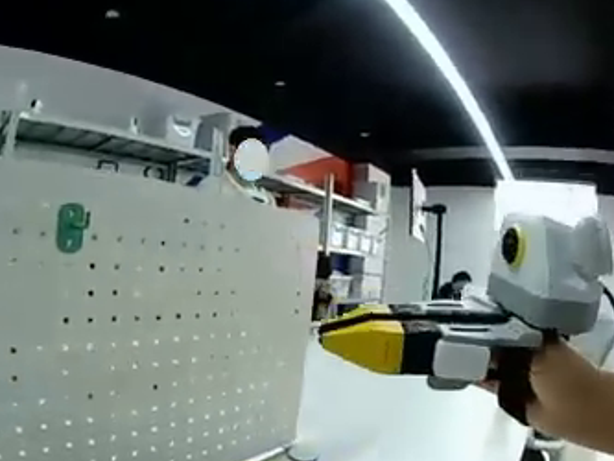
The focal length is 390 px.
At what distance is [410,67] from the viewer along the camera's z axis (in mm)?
3152

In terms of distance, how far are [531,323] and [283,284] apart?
14.82 inches

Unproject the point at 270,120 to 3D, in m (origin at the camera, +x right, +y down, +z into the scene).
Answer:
(-0.368, -1.217, 4.194)

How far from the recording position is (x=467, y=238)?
210.61 inches

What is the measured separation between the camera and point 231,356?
1.501 feet

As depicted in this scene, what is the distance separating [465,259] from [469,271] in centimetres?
19.0

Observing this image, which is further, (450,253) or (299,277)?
(450,253)

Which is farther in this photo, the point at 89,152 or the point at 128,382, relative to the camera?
the point at 89,152

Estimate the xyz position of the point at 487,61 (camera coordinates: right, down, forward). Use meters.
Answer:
(1.588, -1.477, 2.873)

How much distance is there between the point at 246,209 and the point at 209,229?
6.4cm

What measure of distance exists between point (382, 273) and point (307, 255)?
4.648 metres

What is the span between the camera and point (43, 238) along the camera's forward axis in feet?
0.914

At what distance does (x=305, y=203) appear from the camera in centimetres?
428.2

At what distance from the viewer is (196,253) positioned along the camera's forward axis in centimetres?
41.5

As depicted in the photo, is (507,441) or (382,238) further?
(382,238)

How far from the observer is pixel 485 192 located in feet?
17.513

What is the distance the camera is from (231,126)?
10.039 ft
